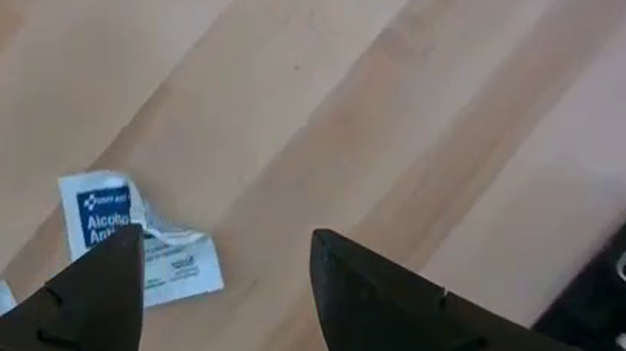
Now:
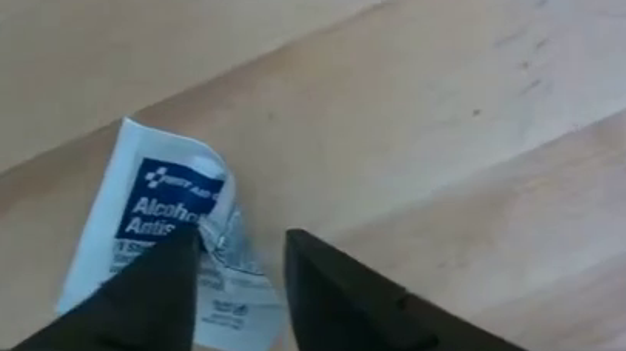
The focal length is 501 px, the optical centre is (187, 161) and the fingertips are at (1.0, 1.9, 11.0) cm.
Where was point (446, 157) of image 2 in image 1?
[293, 102]
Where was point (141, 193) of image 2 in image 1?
[87, 215]
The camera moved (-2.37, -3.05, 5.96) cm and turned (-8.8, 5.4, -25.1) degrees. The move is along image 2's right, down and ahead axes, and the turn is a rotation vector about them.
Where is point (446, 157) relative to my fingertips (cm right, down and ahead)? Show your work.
In image 1: (293, 102)
Lens distortion: small
Without the rotation = (293, 102) rotated by (8.8, -5.4, 25.1) degrees = (279, 68)
Shift in x = 279 − 446 = -167 px
Pixels from centre = 279 − 187 = 92 px
Depth = (focal length × move right − pixels from centre × move ahead) ÷ shift = (501 × (-2.37) − 92 × 5.96) ÷ (-167) = (-1187.37 − 548.32) ÷ (-167) = -1735.69 ÷ (-167) = 10.4 cm
Right of the camera = (x − centre x) × depth ÷ focal length = (446 − 187) × 10.4 ÷ 501 = 5.4 cm
Down from the camera = (y − centre y) × depth ÷ focal length = (157 − 161) × 10.4 ÷ 501 = -0.1 cm
From the fingertips = (right, down, depth) − fingertips = (5.4, -0.1, 10.4) − (1.0, 1.9, 11.0) = (4.4, -2.0, -0.6) cm
Would closing now pinch that exact spot? no
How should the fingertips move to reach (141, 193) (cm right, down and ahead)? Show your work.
In image 1: (87, 215)
Lens distortion: small
Without the rotation = (87, 215) rotated by (8.8, -5.4, 25.1) degrees = (41, 81)
Shift in y = 81 − 193 = -112 px
Pixels from centre = 81 − 161 = -80 px
Depth = (focal length × move down − pixels from centre × move ahead) ÷ shift = (501 × (-3.05) − (-80) × 5.96) ÷ (-112) = (-1528.05 − (-476.8)) ÷ (-112) = -1051.25 ÷ (-112) = 9.4 cm
Right of the camera = (x − centre x) × depth ÷ focal length = (141 − 187) × 9.4 ÷ 501 = -0.9 cm
Down from the camera = (y − centre y) × depth ÷ focal length = (193 − 161) × 9.4 ÷ 501 = 0.6 cm
From the fingertips = (right, down, depth) − fingertips = (-0.9, 0.6, 9.4) − (1.0, 1.9, 11.0) = (-1.9, -1.3, -1.6) cm
Would closing now pinch that exact spot? maybe
